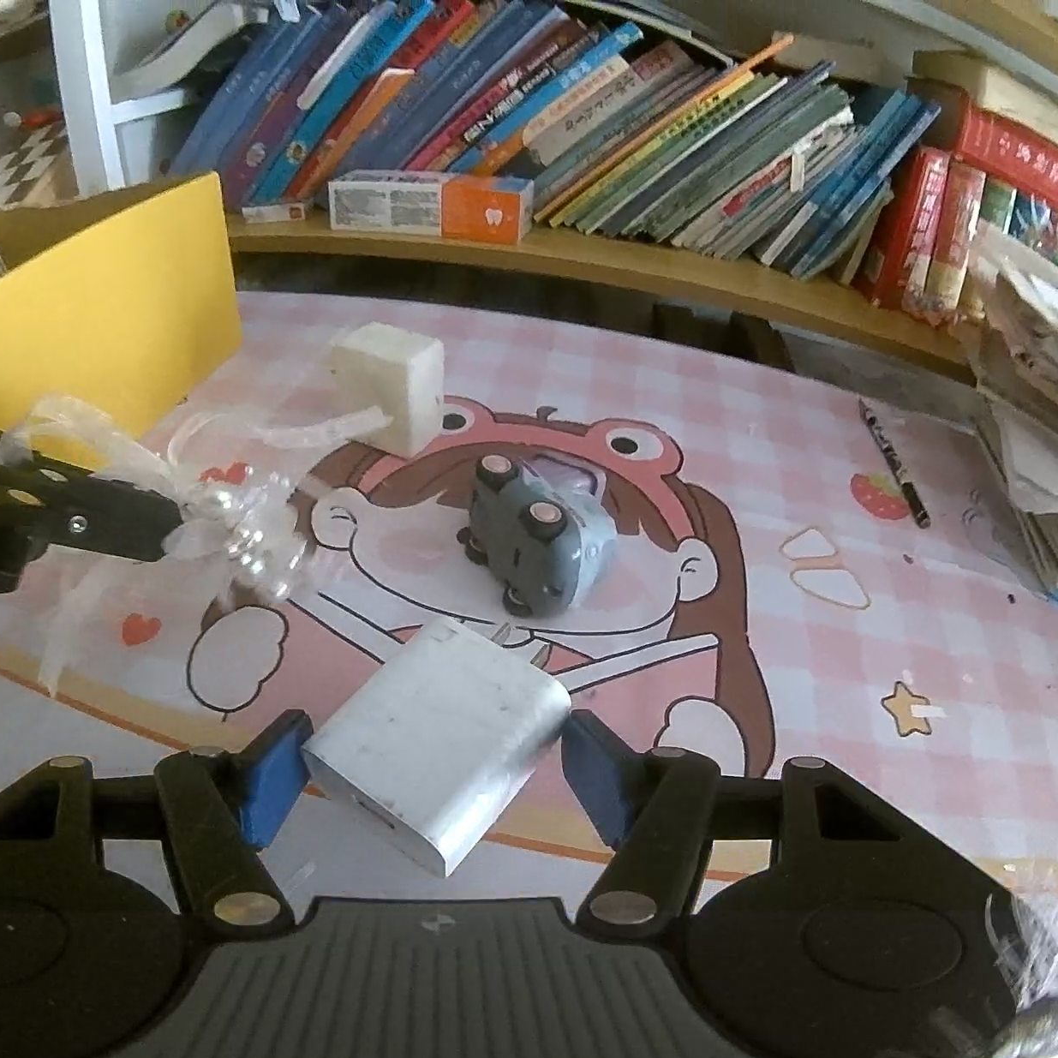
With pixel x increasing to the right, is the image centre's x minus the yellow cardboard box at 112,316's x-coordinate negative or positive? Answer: positive
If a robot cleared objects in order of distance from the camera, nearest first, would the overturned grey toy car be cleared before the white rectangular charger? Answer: no
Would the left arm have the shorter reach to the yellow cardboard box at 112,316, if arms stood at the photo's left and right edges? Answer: yes
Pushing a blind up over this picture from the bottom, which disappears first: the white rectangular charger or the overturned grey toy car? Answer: the white rectangular charger
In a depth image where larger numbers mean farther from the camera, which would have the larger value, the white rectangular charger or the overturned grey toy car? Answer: the overturned grey toy car
